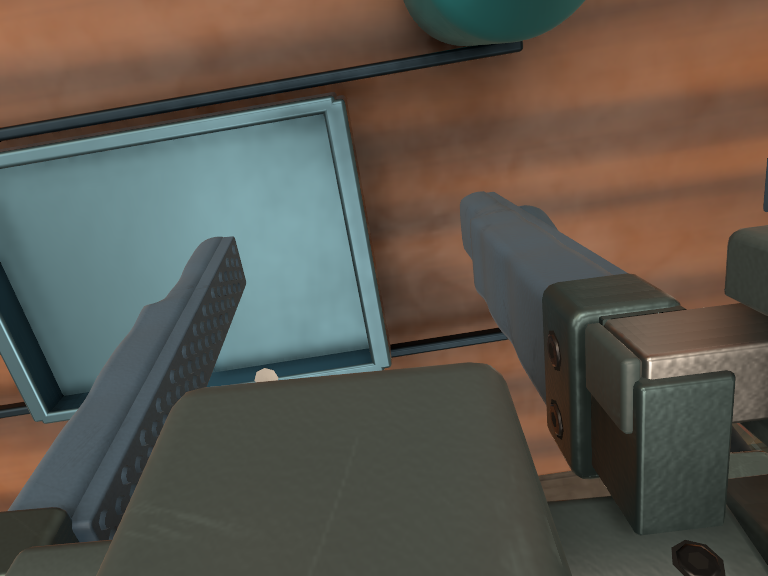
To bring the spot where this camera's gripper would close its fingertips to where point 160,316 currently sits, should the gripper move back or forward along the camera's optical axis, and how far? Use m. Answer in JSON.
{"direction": "back", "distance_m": 0.042}

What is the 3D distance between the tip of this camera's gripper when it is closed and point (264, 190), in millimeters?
111

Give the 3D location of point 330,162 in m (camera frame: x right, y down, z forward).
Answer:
(-0.025, -0.059, 0.256)

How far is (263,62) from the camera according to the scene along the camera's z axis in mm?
267

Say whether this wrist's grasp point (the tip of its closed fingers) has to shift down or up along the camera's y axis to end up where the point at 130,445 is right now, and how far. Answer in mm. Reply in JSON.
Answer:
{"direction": "down", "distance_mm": 39}

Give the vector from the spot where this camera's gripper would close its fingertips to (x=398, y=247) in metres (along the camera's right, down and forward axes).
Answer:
(0.012, -0.010, 0.139)

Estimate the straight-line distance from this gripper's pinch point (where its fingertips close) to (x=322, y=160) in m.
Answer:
0.10

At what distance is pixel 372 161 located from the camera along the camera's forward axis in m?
0.29

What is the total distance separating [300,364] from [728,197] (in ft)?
0.83

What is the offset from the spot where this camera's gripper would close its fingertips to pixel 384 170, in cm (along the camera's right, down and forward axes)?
(0.4, -5.0, 12.2)

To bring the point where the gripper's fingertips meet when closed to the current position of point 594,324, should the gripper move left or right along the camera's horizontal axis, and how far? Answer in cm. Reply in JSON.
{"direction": "right", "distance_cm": 2.6}

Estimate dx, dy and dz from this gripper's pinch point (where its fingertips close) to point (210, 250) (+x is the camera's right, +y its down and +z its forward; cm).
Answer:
(-4.6, 0.2, -1.3)

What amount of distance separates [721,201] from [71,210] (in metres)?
0.34

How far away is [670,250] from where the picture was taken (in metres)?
0.31

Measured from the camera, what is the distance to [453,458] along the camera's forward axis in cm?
4.1

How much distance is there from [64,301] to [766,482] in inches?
11.79

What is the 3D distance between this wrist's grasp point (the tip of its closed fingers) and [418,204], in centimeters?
13.5

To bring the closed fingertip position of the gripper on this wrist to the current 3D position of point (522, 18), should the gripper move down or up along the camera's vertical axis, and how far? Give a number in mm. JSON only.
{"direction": "up", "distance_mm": 71}

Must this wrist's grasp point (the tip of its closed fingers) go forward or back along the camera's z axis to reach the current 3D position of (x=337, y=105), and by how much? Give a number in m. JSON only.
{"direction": "forward", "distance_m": 0.062}

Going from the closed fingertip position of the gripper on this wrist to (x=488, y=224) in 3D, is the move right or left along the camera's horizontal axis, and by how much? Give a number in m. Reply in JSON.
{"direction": "right", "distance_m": 0.026}
